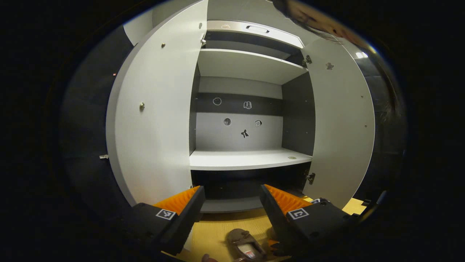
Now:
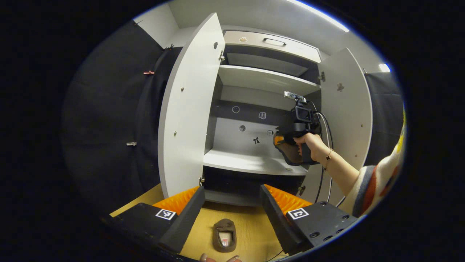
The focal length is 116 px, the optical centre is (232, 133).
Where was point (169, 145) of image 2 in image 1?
[135, 129]
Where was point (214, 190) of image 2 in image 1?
[209, 199]
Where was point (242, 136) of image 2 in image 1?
[228, 130]
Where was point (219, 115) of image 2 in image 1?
[199, 109]
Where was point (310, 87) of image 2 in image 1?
[297, 71]
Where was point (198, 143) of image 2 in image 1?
[181, 138]
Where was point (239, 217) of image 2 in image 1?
[250, 224]
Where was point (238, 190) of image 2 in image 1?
[238, 194]
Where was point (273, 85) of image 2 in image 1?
[256, 71]
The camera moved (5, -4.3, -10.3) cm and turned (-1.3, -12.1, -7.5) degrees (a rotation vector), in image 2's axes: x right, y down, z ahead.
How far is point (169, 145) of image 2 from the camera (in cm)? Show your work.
Same point in image 1: (135, 129)
Lens distortion: too large to triangulate
Depth ~ 20.5 cm
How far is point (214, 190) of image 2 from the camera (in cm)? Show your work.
Same point in image 1: (209, 199)
Lens distortion: too large to triangulate
Depth ~ 51.4 cm
